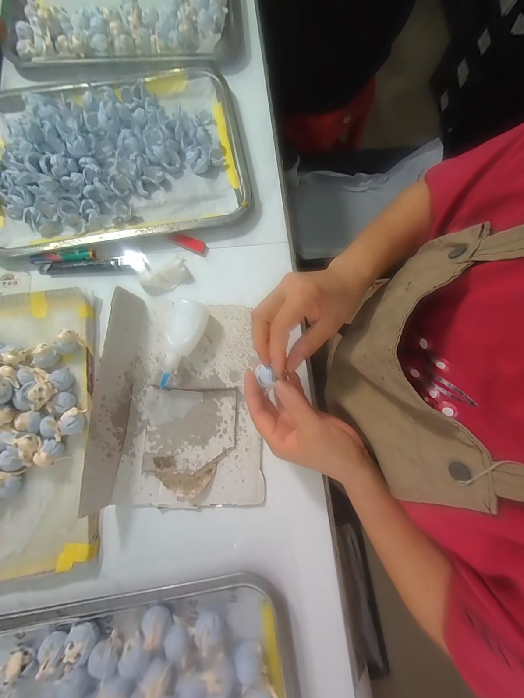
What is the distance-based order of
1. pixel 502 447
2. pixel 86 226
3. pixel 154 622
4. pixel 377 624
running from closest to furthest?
pixel 502 447
pixel 154 622
pixel 86 226
pixel 377 624

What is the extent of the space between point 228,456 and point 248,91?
1.774 feet

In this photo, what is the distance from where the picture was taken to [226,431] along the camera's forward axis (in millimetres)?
316

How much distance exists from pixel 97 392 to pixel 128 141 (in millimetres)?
334

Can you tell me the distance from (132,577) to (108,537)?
0.155 feet

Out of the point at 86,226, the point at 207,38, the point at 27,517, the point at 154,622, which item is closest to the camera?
the point at 154,622

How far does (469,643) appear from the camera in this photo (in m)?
0.225

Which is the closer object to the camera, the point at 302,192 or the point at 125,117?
the point at 125,117

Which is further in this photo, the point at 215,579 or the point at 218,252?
the point at 218,252

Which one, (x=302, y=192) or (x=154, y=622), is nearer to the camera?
(x=154, y=622)

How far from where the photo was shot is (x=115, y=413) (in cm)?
29.9

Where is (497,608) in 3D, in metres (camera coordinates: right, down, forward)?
(0.161, 0.177, 0.187)

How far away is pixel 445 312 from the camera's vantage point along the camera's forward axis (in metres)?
0.225

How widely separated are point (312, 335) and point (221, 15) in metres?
0.556

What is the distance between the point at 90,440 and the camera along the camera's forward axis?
10.59 inches

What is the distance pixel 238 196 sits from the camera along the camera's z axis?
1.229 ft

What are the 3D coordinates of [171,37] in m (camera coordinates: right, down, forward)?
(-0.134, -0.464, 0.408)

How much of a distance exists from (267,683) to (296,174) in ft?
2.934

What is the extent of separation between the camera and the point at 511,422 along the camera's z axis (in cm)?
17.8

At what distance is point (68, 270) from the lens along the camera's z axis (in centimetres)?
35.3

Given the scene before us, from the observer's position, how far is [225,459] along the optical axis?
31.2 cm

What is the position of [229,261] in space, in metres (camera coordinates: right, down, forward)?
(-0.045, -0.121, 0.376)

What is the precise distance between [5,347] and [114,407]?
0.487ft
